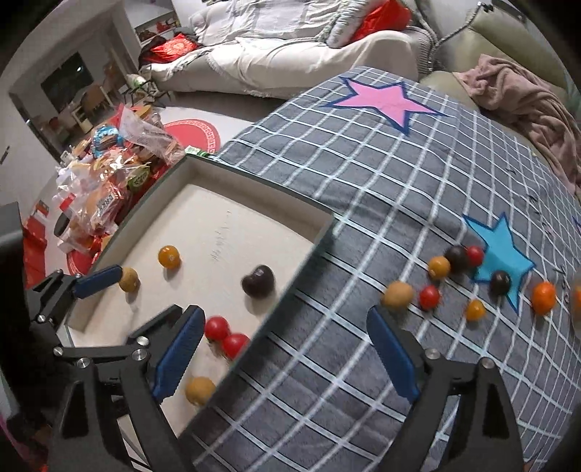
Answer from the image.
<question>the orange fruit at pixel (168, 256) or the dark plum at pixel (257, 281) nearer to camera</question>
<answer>The dark plum.</answer>
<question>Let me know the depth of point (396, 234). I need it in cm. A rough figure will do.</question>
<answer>20cm.</answer>
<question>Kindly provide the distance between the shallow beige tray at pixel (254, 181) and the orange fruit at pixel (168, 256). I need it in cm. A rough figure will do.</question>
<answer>12cm.</answer>
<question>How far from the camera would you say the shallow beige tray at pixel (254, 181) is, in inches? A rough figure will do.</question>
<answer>9in.</answer>
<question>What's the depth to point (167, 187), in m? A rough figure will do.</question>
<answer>0.25m.</answer>
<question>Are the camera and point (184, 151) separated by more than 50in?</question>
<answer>No.</answer>
